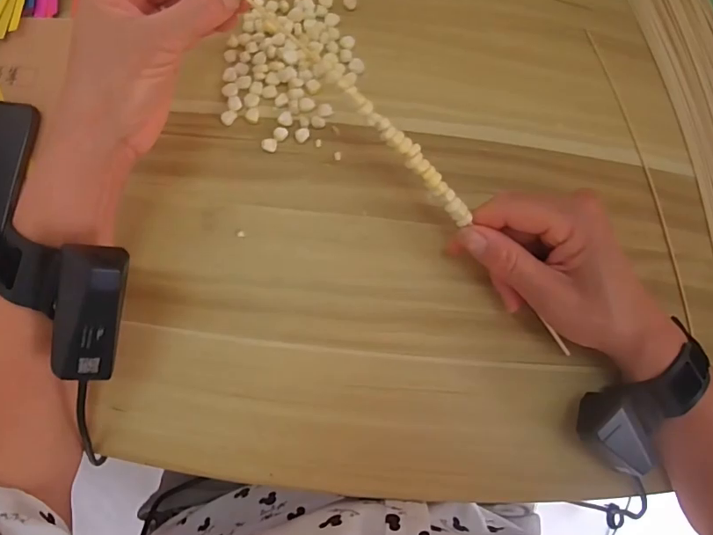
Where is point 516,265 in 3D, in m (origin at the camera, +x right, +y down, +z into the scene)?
(0.087, 0.000, 0.283)

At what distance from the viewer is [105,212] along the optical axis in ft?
0.85

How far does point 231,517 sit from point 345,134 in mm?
301

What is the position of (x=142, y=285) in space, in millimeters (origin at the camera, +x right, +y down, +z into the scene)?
(-133, 12, 319)

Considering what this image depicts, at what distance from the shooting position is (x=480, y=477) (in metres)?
0.32

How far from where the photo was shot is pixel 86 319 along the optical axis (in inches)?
8.78

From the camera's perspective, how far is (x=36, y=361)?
24.5 cm

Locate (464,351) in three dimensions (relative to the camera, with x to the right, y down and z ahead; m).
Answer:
(0.067, 0.051, 0.325)

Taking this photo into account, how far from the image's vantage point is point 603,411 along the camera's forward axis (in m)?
0.30

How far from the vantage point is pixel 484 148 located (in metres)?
0.35

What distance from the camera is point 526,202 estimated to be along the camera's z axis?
281 millimetres

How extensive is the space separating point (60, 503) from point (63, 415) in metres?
0.07

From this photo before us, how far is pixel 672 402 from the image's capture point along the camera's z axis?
0.29m

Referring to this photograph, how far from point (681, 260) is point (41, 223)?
0.41 metres

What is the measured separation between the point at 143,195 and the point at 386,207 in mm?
156

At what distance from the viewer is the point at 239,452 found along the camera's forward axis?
0.31m
